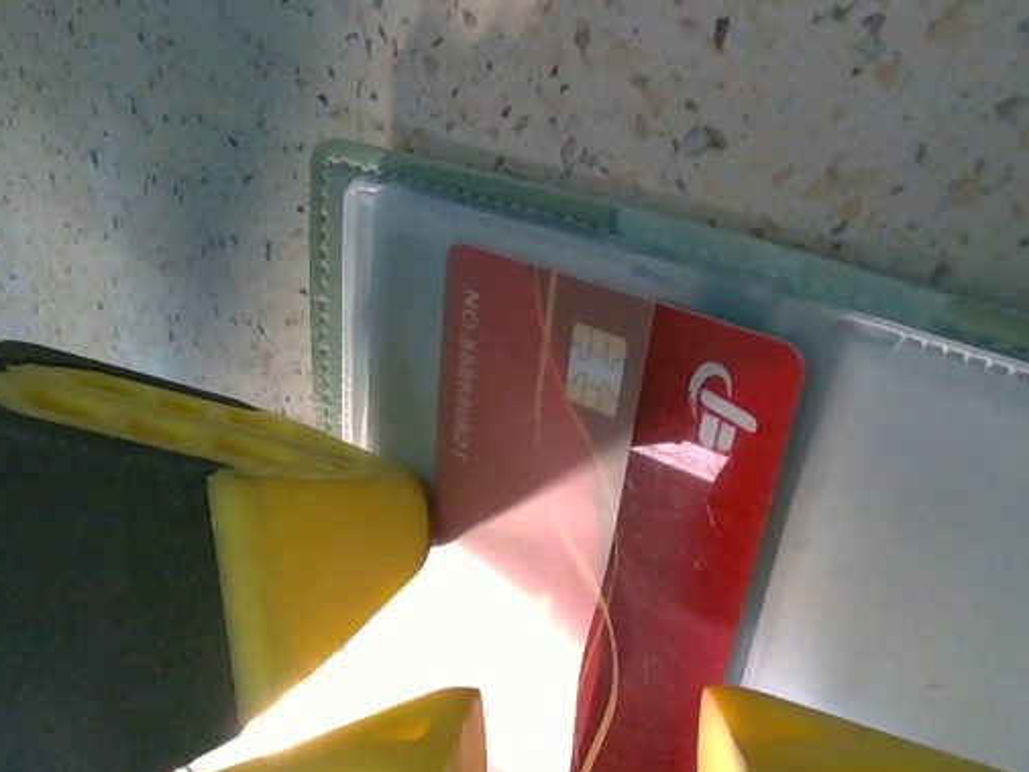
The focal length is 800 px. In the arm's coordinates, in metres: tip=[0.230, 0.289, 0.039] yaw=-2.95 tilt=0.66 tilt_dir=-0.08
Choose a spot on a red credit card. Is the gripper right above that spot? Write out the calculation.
Red credit card: at (638, 524)
Spot straight below the gripper: (685, 647)
Gap right in the image ≈ -0.008 m
Gap up in the image ≈ 0.017 m
Image right, in the arm's axes = (cos(yaw), sin(yaw)) = (cos(-2.95), sin(-2.95)) = (-0.982, -0.190)
Image up, in the arm's axes = (-sin(yaw), cos(yaw)) = (0.190, -0.982)
Move = gap right · image right + gap up · image up = -0.008 · (-0.982, -0.190) + 0.017 · (0.190, -0.982) = (0.011, -0.015) m
Target = tip + move = (0.230, 0.289) + (0.011, -0.015) = (0.241, 0.274) m
Distance to move = √(0.011² + (-0.015)²) = 0.019 m
Lined up (within 0.02 m)? 0.019 < 0.02, so yes
